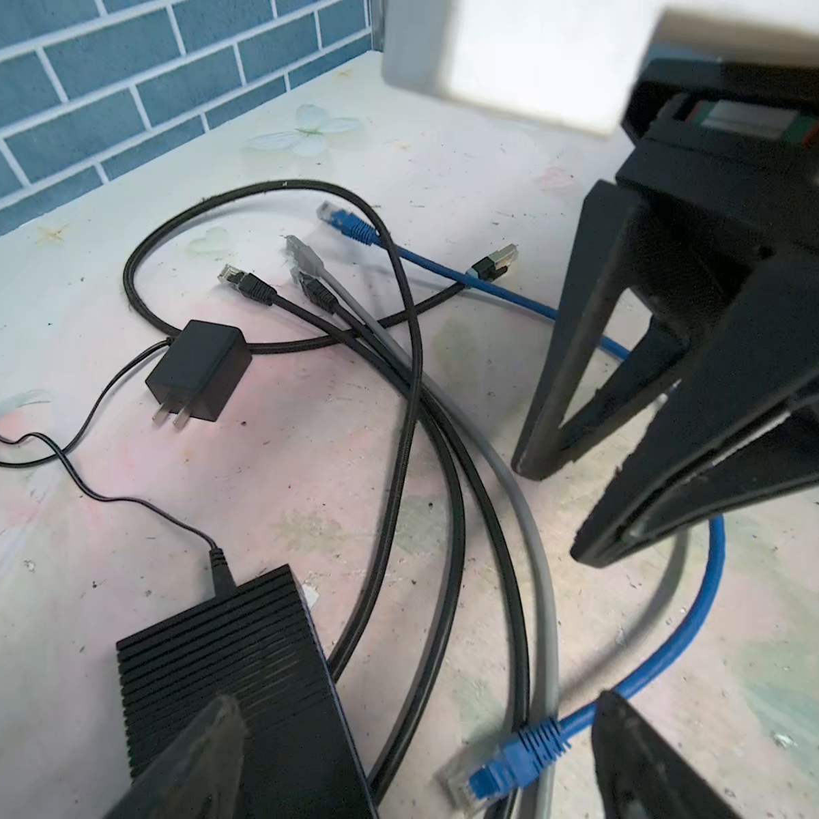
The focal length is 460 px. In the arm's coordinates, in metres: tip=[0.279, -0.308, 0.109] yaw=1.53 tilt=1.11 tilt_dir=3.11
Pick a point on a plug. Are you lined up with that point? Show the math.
Plug: at (195, 377)
Spot straight below the gripper: (411, 763)
Offset right in the image ≈ -0.116 m
Offset up in the image ≈ 0.165 m
Image right, in the arm's axes = (cos(yaw), sin(yaw)) = (cos(1.53), sin(1.53)) = (0.041, 0.999)
Image up, in the arm's axes = (-sin(yaw), cos(yaw)) = (-0.999, 0.041)
Move = offset right · image right + offset up · image up = -0.116 · (0.041, 0.999) + 0.165 · (-0.999, 0.041) = (-0.170, -0.109) m
Goal = tip + move = (0.279, -0.308) + (-0.170, -0.109) = (0.109, -0.417) m
Distance to move = √((-0.170)² + (-0.109)²) = 0.202 m
Lined up (within 0.02 m)? 0.202 ≥ 0.02, so no
